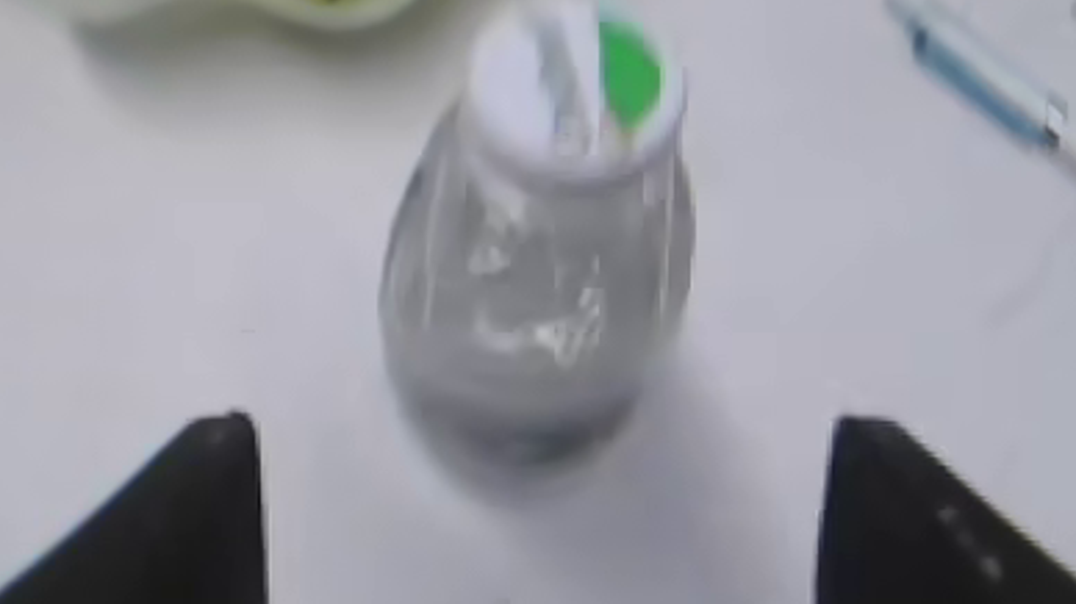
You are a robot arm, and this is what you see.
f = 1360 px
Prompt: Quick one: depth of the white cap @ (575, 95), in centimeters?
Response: Approx. 18.5 cm

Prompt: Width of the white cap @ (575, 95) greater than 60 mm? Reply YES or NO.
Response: NO

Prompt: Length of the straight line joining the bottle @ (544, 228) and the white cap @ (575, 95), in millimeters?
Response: Approx. 25 mm

